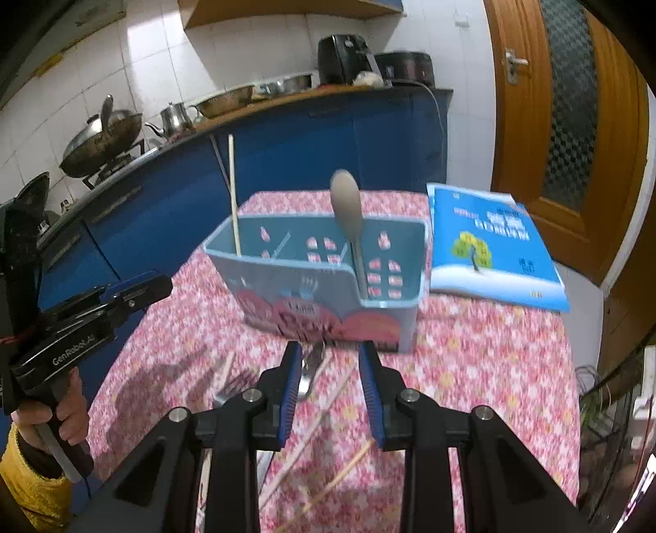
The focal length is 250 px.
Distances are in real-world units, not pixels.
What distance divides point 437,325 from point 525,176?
1.201m

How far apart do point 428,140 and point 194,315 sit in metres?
1.269

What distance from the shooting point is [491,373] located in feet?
0.614

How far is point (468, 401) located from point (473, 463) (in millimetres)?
155

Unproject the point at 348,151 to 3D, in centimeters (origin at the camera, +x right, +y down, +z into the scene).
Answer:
(7.0, -47.3, 79.6)

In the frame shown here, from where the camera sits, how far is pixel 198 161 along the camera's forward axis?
508 mm

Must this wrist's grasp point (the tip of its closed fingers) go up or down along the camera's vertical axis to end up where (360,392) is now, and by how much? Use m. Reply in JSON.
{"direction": "down", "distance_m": 0.057}

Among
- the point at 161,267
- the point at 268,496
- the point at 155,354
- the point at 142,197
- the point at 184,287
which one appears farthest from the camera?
the point at 161,267

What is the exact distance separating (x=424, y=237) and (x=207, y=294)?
0.297m

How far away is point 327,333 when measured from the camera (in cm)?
23.1

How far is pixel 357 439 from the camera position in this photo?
0.575 feet

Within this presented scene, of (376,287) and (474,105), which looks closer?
(376,287)

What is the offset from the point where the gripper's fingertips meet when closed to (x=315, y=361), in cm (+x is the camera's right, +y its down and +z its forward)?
(-1.4, 3.4, 9.8)

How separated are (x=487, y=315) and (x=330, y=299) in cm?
18.0

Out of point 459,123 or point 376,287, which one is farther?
point 459,123

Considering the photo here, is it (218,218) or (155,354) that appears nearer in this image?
(155,354)

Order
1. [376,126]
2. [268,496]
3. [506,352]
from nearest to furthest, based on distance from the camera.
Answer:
[268,496]
[506,352]
[376,126]

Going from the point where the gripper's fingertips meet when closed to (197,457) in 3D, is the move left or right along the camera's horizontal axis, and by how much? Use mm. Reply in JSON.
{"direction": "left", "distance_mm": 44}

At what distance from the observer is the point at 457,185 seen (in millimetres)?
1311

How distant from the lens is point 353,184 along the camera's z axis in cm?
18.2

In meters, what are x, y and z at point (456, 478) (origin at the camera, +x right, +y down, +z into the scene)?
(0.101, 0.152, 0.135)

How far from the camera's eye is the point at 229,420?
6.5 centimetres

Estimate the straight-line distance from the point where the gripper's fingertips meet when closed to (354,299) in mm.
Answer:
63

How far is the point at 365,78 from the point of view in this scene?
669 millimetres

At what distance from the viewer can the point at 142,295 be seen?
0.482ft

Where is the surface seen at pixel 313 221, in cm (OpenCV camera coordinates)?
(-1.3, -5.8, 22.3)

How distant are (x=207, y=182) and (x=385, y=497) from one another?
27.19 inches
